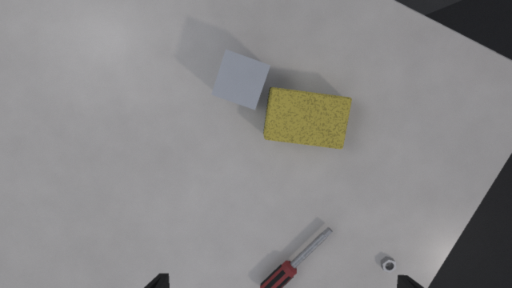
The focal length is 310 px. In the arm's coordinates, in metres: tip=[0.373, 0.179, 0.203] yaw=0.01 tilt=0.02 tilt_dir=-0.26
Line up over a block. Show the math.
Block: at (240, 79)
Where the gripper would land: (264, 153)
Gap right in the picture: about -0.025 m
Gap up in the picture: about 0.085 m
Picture right, in the arm's axes = (cos(yaw), sin(yaw)) = (cos(0.01), sin(0.01)) = (1.000, 0.010)
Picture up, in the arm's axes = (-sin(yaw), cos(yaw)) = (-0.010, 1.000)
Move = gap right * picture right + gap up * picture up = -0.025 * (1.000, 0.010) + 0.085 * (-0.010, 1.000) = (-0.026, 0.085) m
New position = tip + move = (0.373, 0.179) + (-0.026, 0.085) = (0.347, 0.264) m
Distance to move = sqrt((-0.026)^2 + 0.085^2) = 0.089 m
Lined up already (within 0.02 m)? 0.089 >= 0.02, so no
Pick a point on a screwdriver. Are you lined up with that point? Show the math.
Screwdriver: at (290, 266)
Where the gripper would land: (264, 153)
Gap right in the picture: about 0.033 m
Gap up in the picture: about -0.135 m
Picture right, in the arm's axes = (cos(yaw), sin(yaw)) = (cos(0.01), sin(0.01)) = (1.000, 0.010)
Picture up, in the arm's axes = (-sin(yaw), cos(yaw)) = (-0.010, 1.000)
Move = gap right * picture right + gap up * picture up = 0.033 * (1.000, 0.010) + (-0.135) * (-0.010, 1.000) = (0.034, -0.135) m
New position = tip + move = (0.373, 0.179) + (0.034, -0.135) = (0.407, 0.044) m
Distance to move = sqrt(0.034^2 + (-0.135)^2) = 0.139 m
Lined up (within 0.02 m)? 0.139 >= 0.02, so no
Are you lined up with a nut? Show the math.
Nut: at (390, 266)
Where the gripper would land: (264, 153)
Gap right in the picture: about 0.160 m
Gap up in the picture: about -0.144 m
Picture right, in the arm's axes = (cos(yaw), sin(yaw)) = (cos(0.01), sin(0.01)) = (1.000, 0.010)
Picture up, in the arm's axes = (-sin(yaw), cos(yaw)) = (-0.010, 1.000)
Move = gap right * picture right + gap up * picture up = 0.160 * (1.000, 0.010) + (-0.144) * (-0.010, 1.000) = (0.161, -0.142) m
New position = tip + move = (0.373, 0.179) + (0.161, -0.142) = (0.534, 0.037) m
Distance to move = sqrt(0.161^2 + (-0.142)^2) = 0.215 m
Lined up (within 0.02 m)? 0.215 >= 0.02, so no
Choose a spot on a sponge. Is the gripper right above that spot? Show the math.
Sponge: at (306, 118)
Where the gripper would land: (264, 153)
Gap right in the picture: about 0.043 m
Gap up in the picture: about 0.047 m
Picture right, in the arm's axes = (cos(yaw), sin(yaw)) = (cos(0.01), sin(0.01)) = (1.000, 0.010)
Picture up, in the arm's axes = (-sin(yaw), cos(yaw)) = (-0.010, 1.000)
Move = gap right * picture right + gap up * picture up = 0.043 * (1.000, 0.010) + 0.047 * (-0.010, 1.000) = (0.043, 0.047) m
New position = tip + move = (0.373, 0.179) + (0.043, 0.047) = (0.416, 0.226) m
Distance to move = sqrt(0.043^2 + 0.047^2) = 0.064 m
Lined up (within 0.02 m)? 0.064 >= 0.02, so no
